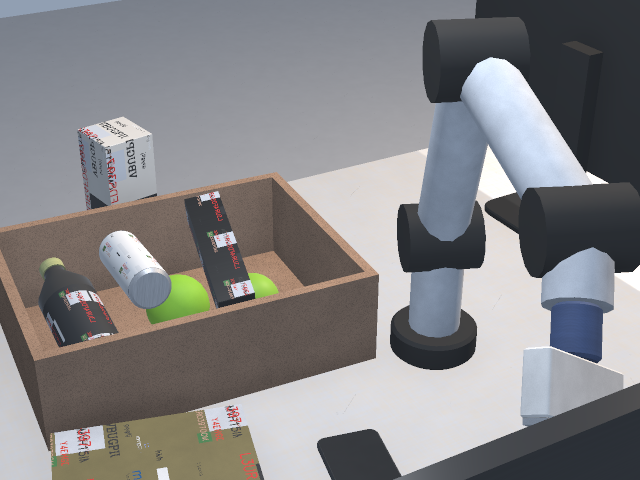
From the lens, the box at x=218, y=250 is about 4.2 feet away.
Ranking the spot at x=143, y=232 and the spot at x=455, y=57 by depth, the farther comes out as the spot at x=143, y=232.
The range from the camera to the can at x=135, y=270 is 4.1 feet.
Relative to the camera, the spot at x=168, y=147 sits at a depth of 13.3 feet.
